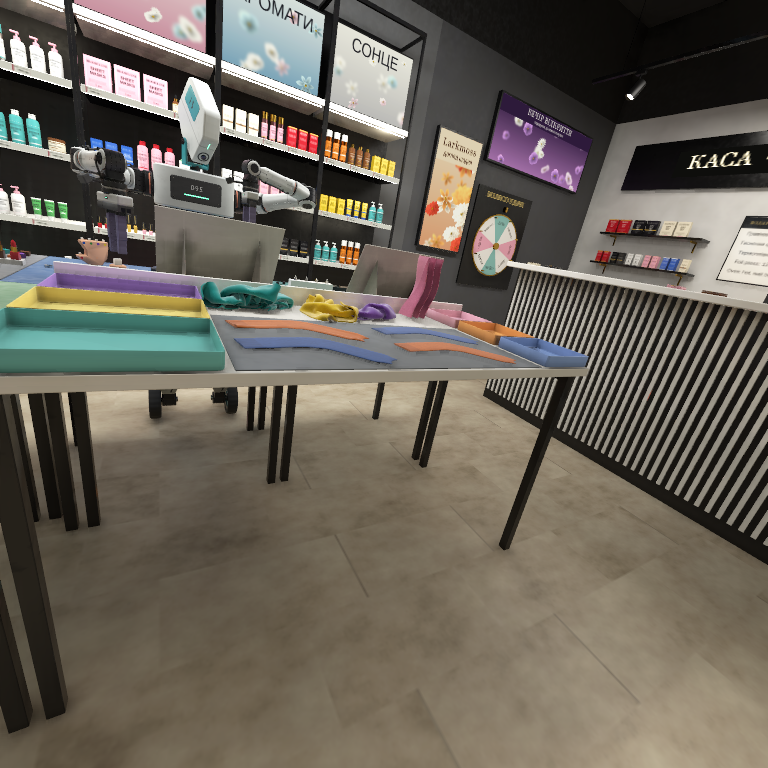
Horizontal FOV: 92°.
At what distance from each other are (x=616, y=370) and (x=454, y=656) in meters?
2.032

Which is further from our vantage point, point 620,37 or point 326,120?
point 620,37

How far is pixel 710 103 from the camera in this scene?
4.004 metres

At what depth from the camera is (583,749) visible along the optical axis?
0.967m

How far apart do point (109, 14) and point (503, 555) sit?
3.589 m

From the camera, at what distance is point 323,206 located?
10.243ft

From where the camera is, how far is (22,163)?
2.443m

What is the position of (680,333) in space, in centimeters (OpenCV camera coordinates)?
(168.1, -28.6, 210.0)

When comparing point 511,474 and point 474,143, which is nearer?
point 511,474

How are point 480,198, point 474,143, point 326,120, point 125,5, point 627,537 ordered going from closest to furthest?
point 627,537 → point 125,5 → point 326,120 → point 474,143 → point 480,198

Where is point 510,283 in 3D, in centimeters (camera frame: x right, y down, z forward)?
(171.3, -136.1, 501.7)

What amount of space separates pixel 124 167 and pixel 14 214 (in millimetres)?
1894

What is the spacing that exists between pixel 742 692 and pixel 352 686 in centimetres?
125.9

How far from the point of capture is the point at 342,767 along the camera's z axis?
2.794ft

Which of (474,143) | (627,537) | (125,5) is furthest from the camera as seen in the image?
(474,143)

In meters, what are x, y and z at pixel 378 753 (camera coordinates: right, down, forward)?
(-0.013, 0.884, 0.886)

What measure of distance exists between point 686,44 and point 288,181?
5426 mm

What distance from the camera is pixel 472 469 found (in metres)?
2.173

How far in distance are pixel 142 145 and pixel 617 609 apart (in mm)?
3621

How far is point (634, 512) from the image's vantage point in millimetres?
2049

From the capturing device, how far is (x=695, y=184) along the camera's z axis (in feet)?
13.440

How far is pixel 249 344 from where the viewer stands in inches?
33.63

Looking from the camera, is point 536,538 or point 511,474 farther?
point 511,474
